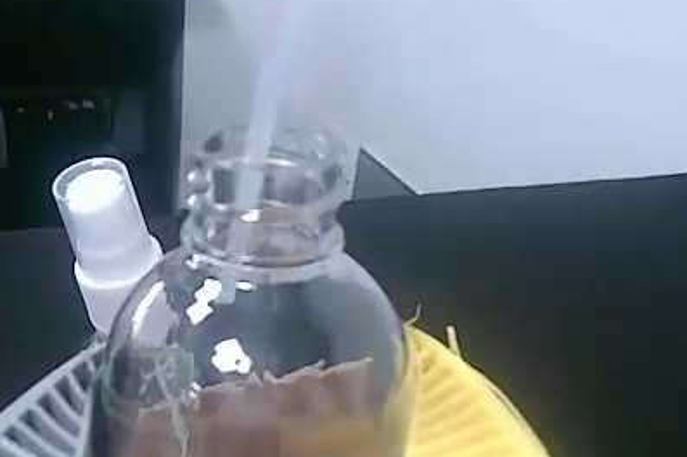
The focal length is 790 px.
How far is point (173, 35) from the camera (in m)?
1.517
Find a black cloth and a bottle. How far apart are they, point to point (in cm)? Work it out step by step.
Black cloth: at (637, 310), depth ≈ 44.8 cm
Bottle: at (253, 383), depth ≈ 9.5 cm
Offset across the image ≈ 22.5 cm
Depth offset = 44.8 − 9.5 = 35.3 cm
Total distance = √(offset across the image² + depth offset²) = √(22.5² + 35.3²) = 41.9 cm
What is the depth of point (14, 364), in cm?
36.7
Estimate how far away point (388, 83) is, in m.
1.326
